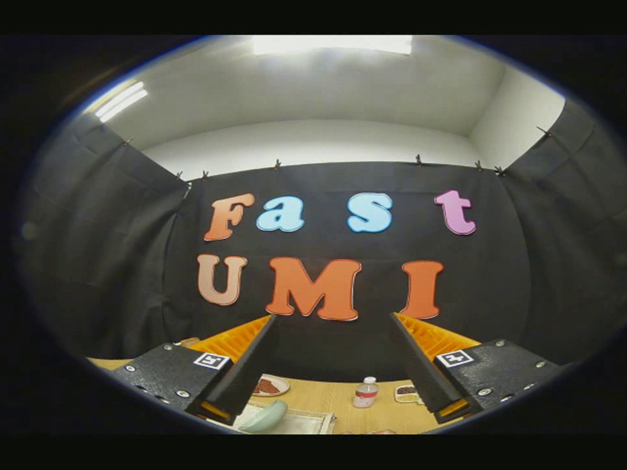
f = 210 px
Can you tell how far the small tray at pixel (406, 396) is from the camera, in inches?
Roughly 16.9 inches

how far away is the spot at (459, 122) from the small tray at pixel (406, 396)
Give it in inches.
Roughly 96.8 inches

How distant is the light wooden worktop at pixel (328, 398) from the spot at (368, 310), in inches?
Roughly 15.1 inches

